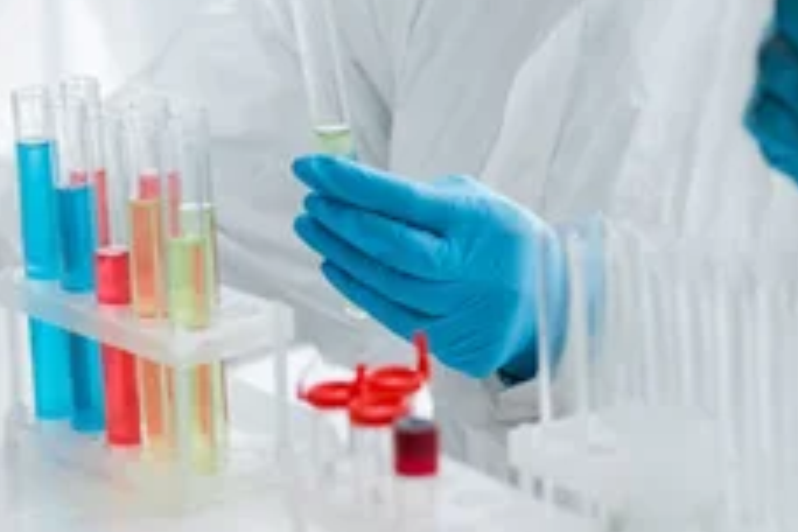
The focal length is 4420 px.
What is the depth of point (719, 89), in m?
1.96
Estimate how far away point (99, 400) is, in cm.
179.0
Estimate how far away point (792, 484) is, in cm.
144.3
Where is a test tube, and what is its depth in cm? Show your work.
Position in the image: (190, 278)
Edges: (183, 103), (201, 470)
Span in pixels = √((201 − 183)² + (470 − 103)²) = 367 px
Actual span ≈ 14.4 cm
Depth = focal length × actual span / span in pixels = 4420 × 14.4 / 367 = 173.4 cm
